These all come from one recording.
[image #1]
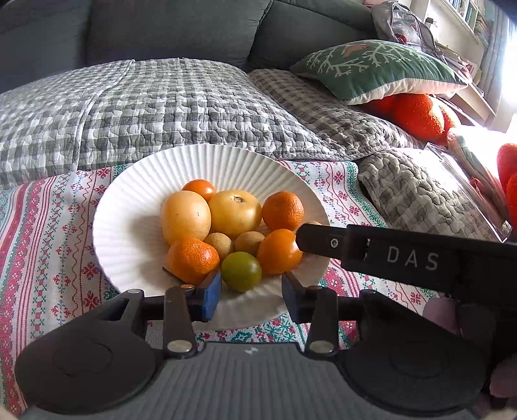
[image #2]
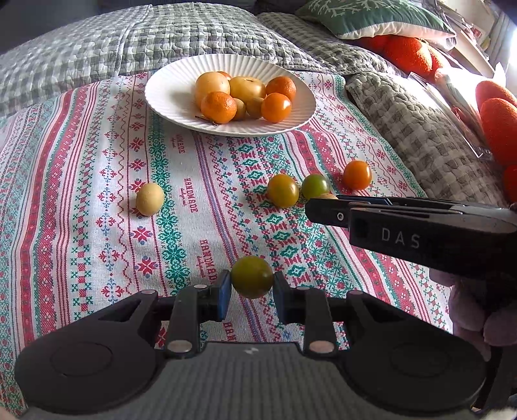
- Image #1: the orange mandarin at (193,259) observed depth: 0.159 m
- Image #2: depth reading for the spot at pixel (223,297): 0.112 m
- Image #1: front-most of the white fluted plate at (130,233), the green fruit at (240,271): the green fruit
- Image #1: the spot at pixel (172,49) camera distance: 0.557 m
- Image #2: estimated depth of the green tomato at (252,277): 0.142 m
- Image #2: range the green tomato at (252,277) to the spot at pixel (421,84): 0.554 m
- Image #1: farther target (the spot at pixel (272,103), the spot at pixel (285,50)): the spot at pixel (285,50)
